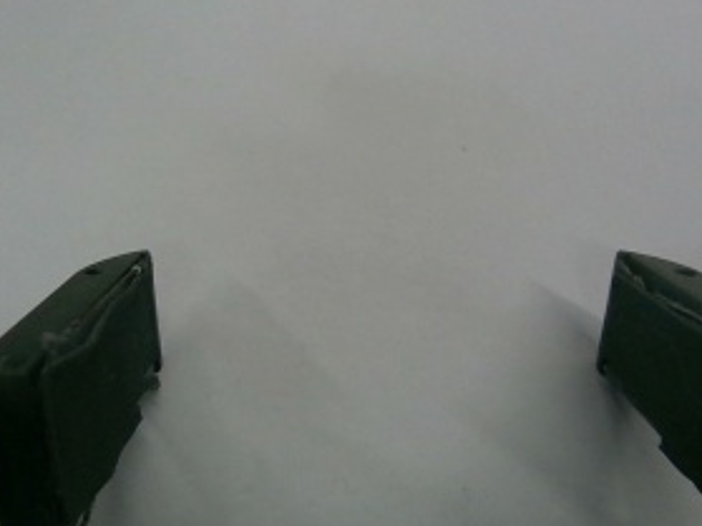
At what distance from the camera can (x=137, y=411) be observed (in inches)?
3.52

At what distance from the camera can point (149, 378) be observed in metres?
0.097

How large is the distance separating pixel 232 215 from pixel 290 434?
4.7cm

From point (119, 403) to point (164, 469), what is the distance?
2.4 cm

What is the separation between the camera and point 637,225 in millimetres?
120

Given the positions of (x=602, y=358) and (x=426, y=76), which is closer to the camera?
(x=602, y=358)

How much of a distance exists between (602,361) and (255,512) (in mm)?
67

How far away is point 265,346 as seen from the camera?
4.09 inches

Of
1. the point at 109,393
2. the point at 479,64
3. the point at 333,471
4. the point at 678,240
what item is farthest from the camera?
the point at 479,64

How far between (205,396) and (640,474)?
0.254 ft

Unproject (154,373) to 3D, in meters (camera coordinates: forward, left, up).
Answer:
(0.100, 0.036, -0.020)

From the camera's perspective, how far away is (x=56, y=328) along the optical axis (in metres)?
0.064

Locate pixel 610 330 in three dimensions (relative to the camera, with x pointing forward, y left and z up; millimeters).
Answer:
(89, -41, -11)

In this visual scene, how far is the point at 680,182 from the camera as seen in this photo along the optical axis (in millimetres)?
125

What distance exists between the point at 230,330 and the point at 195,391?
1.3 centimetres

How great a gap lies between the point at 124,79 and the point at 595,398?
128 millimetres

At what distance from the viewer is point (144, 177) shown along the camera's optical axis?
12.0 cm

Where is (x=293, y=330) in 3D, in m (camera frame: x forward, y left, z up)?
(0.105, 0.011, -0.013)

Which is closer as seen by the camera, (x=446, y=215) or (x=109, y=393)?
(x=109, y=393)

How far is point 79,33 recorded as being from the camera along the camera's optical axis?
14.1 cm

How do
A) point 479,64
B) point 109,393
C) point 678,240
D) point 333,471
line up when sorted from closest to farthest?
point 109,393 < point 333,471 < point 678,240 < point 479,64

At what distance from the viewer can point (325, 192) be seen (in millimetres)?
120

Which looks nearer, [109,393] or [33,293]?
[109,393]
